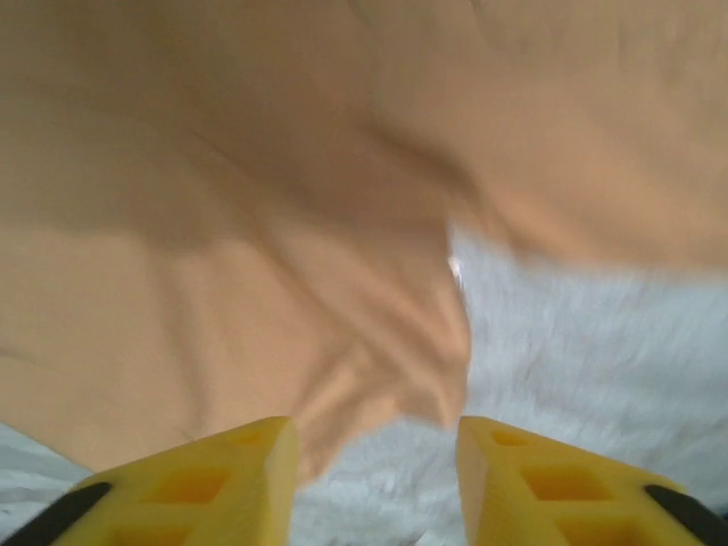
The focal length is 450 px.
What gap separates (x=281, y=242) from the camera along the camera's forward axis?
0.422ft

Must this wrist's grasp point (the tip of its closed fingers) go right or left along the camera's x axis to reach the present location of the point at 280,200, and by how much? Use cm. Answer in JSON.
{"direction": "left", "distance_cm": 2.6}

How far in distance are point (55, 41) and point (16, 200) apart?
0.039m

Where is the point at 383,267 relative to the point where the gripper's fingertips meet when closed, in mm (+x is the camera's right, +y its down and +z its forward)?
(3, -37, 49)

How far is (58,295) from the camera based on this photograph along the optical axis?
0.392 ft

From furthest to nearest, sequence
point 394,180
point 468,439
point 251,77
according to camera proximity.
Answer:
point 394,180 → point 251,77 → point 468,439

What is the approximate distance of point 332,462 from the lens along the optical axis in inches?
7.21

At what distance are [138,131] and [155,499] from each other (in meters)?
0.082

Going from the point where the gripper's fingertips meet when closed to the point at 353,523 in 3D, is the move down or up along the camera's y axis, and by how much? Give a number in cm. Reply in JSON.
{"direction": "down", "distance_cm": 8.3}

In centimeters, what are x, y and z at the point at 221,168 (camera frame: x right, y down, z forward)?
(-3.8, -2.7, 11.4)

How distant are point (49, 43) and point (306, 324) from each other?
0.314 feet

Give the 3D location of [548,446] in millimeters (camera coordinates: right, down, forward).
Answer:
(30, 29, 74)

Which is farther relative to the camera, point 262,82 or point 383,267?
point 383,267

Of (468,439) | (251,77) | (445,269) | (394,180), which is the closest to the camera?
(468,439)

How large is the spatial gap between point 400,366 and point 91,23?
0.438ft

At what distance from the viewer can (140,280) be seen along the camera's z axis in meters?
0.123

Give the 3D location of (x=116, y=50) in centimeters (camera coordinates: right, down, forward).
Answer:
(-5.5, -4.8, 9.6)

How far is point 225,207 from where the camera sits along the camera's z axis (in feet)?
0.391

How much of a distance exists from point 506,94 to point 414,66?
0.029 metres

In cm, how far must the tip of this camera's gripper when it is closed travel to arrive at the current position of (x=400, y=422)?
9.3

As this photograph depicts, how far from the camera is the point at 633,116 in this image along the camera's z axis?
0.452ft

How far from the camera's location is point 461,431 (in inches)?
3.43

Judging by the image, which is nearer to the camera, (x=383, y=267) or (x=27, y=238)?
(x=27, y=238)

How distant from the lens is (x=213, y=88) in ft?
0.342

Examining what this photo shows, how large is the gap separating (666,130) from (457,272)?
0.268ft

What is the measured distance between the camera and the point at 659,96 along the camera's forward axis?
137mm

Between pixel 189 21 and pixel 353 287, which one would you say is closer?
pixel 189 21
